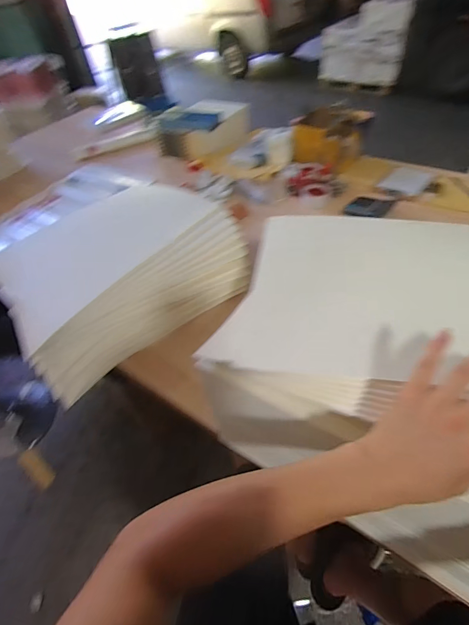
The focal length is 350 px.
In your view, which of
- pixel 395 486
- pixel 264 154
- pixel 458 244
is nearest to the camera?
pixel 395 486

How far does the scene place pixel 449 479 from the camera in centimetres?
28.9

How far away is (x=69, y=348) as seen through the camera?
0.773 metres

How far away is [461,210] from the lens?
1094 millimetres

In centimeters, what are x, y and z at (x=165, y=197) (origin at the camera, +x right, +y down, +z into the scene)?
(-22.9, -38.5, 114.6)

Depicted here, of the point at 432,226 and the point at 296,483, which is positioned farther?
the point at 432,226

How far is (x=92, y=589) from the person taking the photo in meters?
0.295

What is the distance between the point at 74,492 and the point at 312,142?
172.6 cm

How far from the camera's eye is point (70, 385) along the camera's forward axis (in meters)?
0.808

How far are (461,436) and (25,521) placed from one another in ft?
5.676

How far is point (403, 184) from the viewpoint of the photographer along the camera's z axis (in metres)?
1.174

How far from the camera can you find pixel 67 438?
63.96 inches

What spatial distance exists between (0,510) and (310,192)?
5.557ft

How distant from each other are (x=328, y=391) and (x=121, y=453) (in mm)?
1420

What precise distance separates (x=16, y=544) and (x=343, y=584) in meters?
1.272

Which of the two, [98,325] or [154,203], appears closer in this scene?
[98,325]

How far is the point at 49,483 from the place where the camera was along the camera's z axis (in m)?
1.545

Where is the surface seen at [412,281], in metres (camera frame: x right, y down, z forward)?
(0.334, -0.061, 0.652)

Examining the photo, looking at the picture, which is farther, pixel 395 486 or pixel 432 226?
pixel 432 226

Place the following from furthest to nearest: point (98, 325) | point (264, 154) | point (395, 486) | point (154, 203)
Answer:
point (264, 154) → point (154, 203) → point (98, 325) → point (395, 486)

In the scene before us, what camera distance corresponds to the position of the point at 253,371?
0.456 metres

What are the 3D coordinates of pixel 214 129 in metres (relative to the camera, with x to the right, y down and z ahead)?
(-0.088, -0.790, 1.469)

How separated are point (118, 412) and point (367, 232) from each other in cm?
144.0
